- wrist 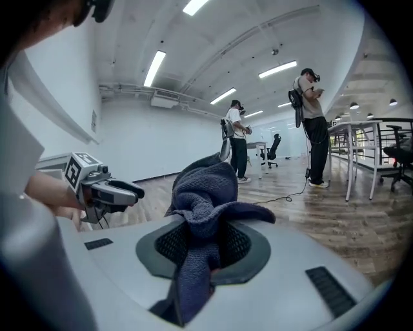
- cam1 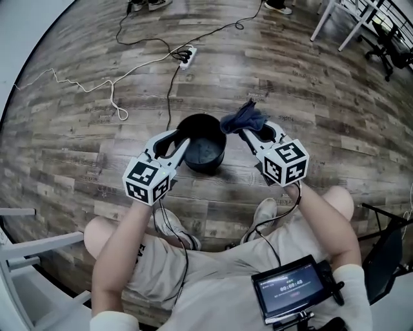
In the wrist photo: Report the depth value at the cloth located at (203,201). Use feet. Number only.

0.3

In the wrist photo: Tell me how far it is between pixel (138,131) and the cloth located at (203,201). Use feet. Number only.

11.8

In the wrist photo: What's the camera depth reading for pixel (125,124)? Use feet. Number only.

8.0

